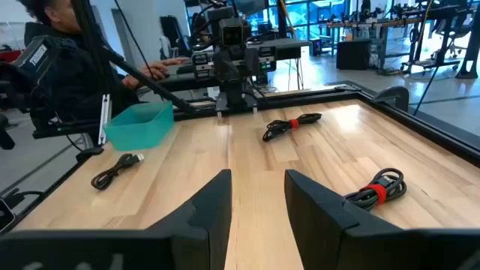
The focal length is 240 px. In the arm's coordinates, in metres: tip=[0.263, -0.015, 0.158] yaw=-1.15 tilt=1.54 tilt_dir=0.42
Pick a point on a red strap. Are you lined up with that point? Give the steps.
Red strap: at (379, 188)
Spot straight below the gripper: below the image
Offset right in the image ≈ 0.158 m
Offset up in the image ≈ 0.169 m
Image right, in the arm's axes = (cos(yaw), sin(yaw)) = (cos(-1.15), sin(-1.15)) = (0.408, -0.913)
Image up, in the arm's axes = (-sin(yaw), cos(yaw)) = (0.913, 0.408)
Move = offset right · image right + offset up · image up = 0.158 · (0.408, -0.913) + 0.169 · (0.913, 0.408) = (0.219, -0.075) m
Target = tip + move = (0.263, -0.015) + (0.219, -0.075) = (0.482, -0.090) m
Length of the move = √(0.219² + (-0.075)²) = 0.231 m
Lined up (within 0.02 m)? 0.231 ≥ 0.02, so no
